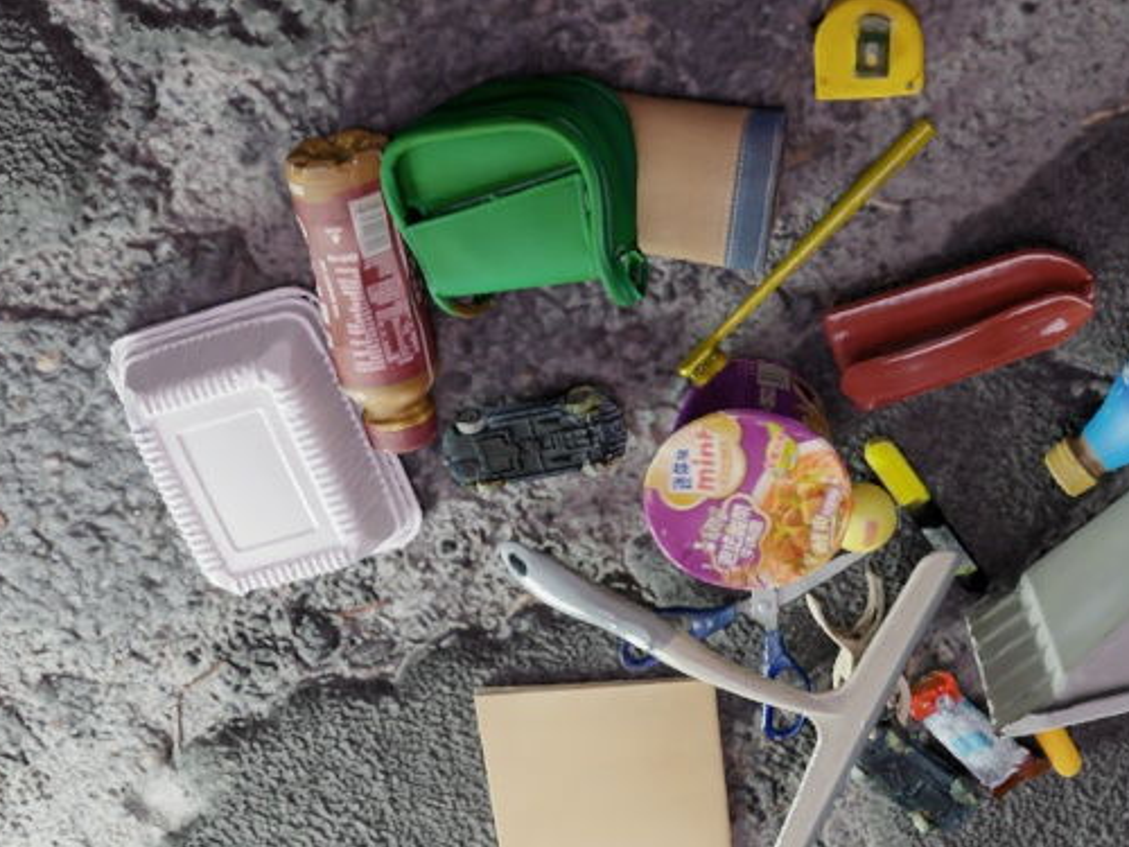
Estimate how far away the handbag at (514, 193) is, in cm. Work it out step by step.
Opposite edges: (382, 190), (637, 190)
Actual span across the line of sight ≈ 13.3 cm
Apparent span = 637 − 382 = 255 px
Focal length ≈ 2070 px
Distance from the camera = focal length × actual span / apparent span = 2070 × 13.3 / 255 = 108.0 cm
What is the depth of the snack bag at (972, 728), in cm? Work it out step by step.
Opposite edges: (913, 682), (1024, 781)
Actual span across the line of sight ≈ 9.1 cm
Apparent span = √((1024 − 913)² + (781 − 682)²) = 149 px
Distance from the camera = focal length × actual span / apparent span = 2070 × 9.1 / 149 = 126.4 cm
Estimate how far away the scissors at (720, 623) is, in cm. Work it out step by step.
Opposite edges: (618, 655), (884, 612)
Actual span across the line of sight ≈ 16.1 cm
Apparent span = √((884 − 618)² + (655 − 612)²) = 269 px
Distance from the camera = focal length × actual span / apparent span = 2070 × 16.1 / 269 = 123.9 cm
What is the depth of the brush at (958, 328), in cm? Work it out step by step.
Opposite edges: (837, 365), (1094, 278)
Actual span across the line of sight ≈ 14.6 cm
Apparent span = √((1094 − 837)² + (365 − 278)²) = 271 px
Distance from the camera = focal length × actual span / apparent span = 2070 × 14.6 / 271 = 111.5 cm
